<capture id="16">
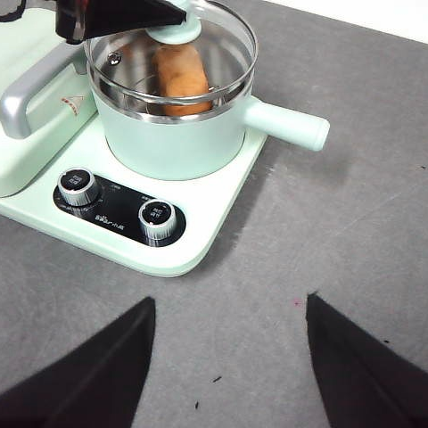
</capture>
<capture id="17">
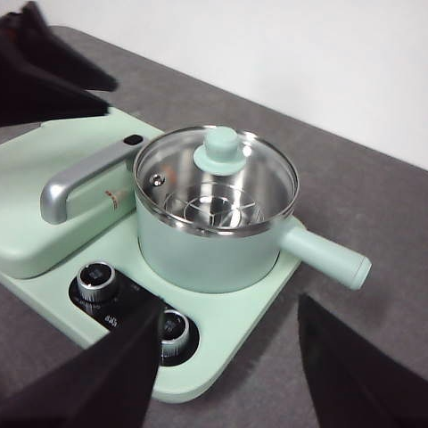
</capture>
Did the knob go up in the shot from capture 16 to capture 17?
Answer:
No
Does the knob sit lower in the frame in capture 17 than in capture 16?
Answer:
Yes
